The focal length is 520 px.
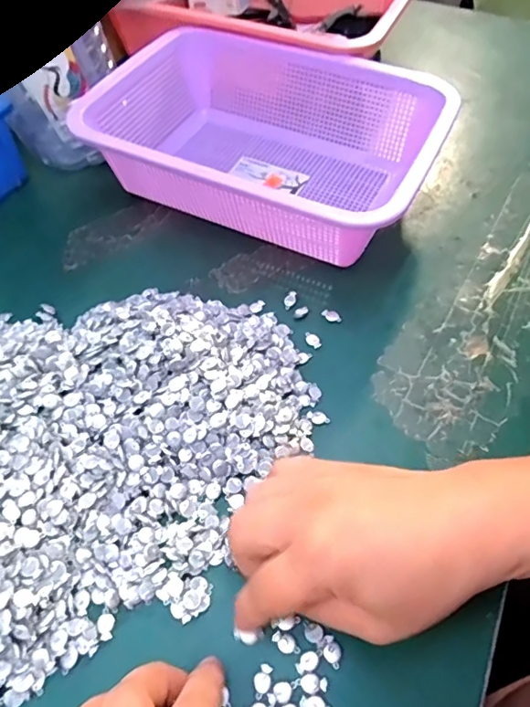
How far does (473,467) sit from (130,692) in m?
0.17

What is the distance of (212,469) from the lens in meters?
0.29

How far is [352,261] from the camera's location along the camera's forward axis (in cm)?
38.3

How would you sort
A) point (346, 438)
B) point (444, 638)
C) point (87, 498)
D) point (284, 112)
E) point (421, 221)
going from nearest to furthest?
point (444, 638)
point (87, 498)
point (346, 438)
point (421, 221)
point (284, 112)

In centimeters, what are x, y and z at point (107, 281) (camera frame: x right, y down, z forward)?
(-11.9, -5.4, 39.0)

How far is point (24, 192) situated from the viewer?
45.2cm

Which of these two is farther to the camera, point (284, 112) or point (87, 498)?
point (284, 112)

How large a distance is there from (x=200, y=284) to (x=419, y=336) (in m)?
0.16

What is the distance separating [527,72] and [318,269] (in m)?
0.38

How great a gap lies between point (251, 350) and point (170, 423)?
0.233ft

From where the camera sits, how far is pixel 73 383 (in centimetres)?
31.4

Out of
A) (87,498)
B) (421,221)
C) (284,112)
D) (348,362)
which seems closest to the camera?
(87,498)

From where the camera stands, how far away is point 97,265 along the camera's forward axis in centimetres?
39.9

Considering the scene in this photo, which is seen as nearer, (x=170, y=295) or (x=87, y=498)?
(x=87, y=498)

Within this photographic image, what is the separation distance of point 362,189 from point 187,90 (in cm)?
19.5

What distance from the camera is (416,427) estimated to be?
12.56 inches

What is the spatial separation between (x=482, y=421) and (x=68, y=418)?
0.25 m

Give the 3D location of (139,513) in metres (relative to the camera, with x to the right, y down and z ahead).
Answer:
(-0.068, 0.087, 0.280)

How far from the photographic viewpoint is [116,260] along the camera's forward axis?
1.321 feet

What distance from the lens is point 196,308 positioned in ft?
1.16

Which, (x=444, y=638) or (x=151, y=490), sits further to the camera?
(x=151, y=490)

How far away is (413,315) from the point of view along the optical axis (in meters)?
0.37

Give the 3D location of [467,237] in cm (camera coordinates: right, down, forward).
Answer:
(16.2, -9.3, 41.5)
